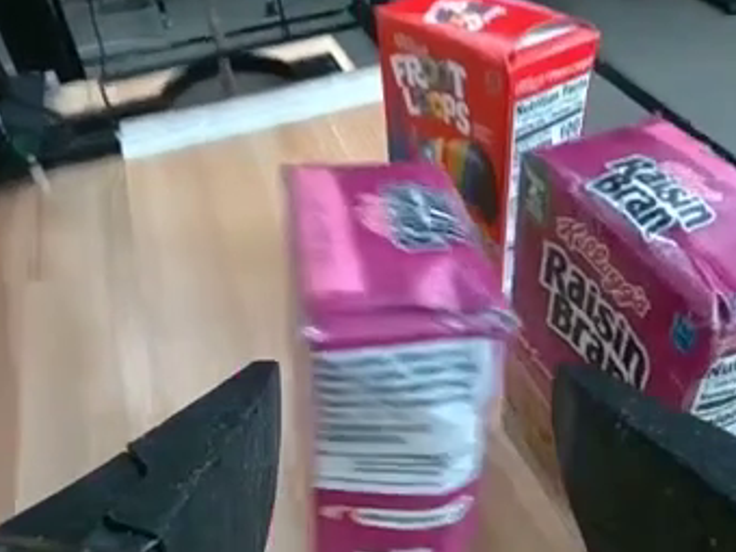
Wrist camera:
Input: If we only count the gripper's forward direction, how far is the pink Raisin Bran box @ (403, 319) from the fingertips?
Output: 2.0 centimetres along the approach axis.
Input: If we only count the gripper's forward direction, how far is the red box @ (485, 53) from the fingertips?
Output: 14.6 centimetres along the approach axis.
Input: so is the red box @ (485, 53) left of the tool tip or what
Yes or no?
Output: No
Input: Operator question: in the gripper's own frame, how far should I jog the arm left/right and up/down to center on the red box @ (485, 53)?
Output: You'd move 3.1 centimetres to the right and 4.0 centimetres up.
